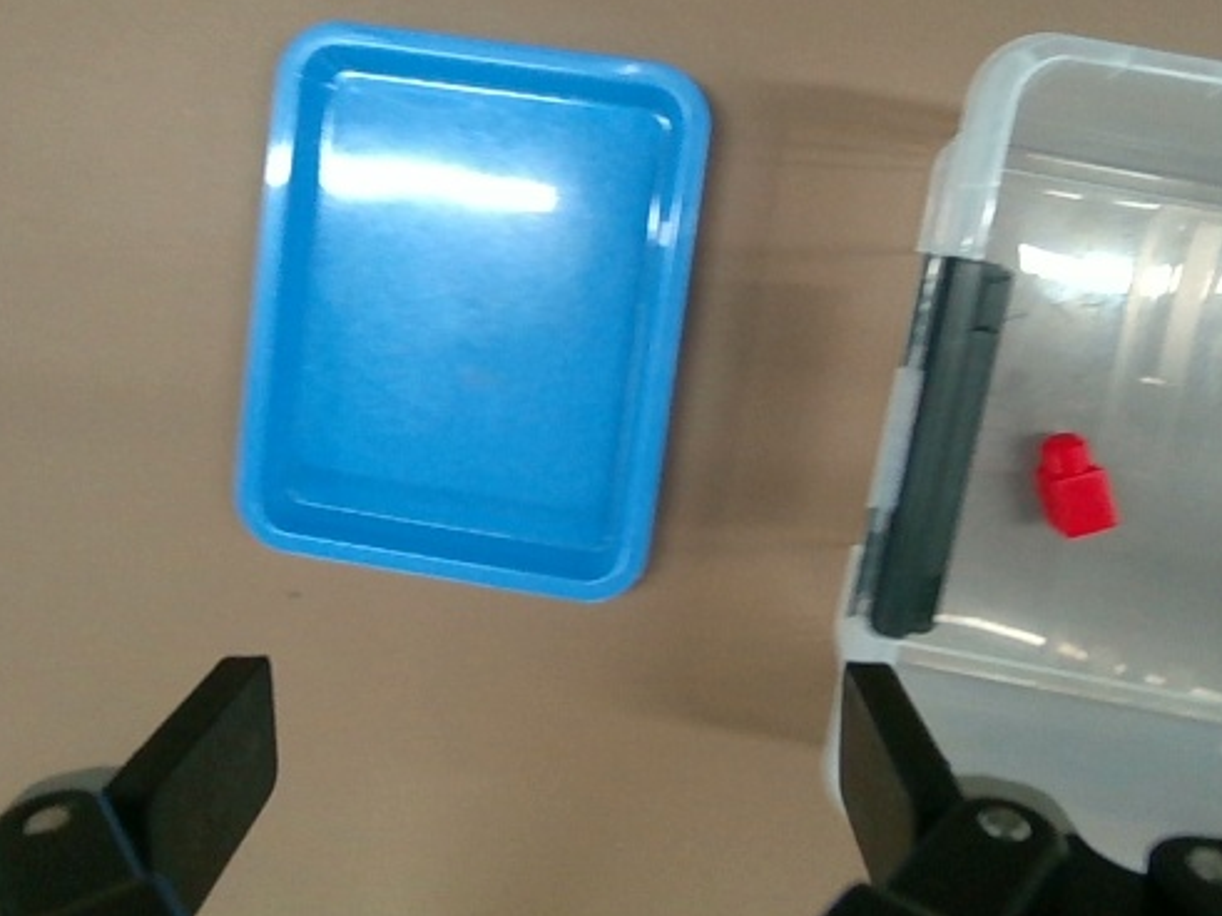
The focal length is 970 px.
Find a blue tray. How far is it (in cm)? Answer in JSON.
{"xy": [479, 212], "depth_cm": 61.2}
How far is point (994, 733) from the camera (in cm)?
62.3
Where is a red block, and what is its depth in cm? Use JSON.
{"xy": [1076, 494], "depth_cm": 57.0}
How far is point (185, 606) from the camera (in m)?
0.66
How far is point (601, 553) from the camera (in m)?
0.62
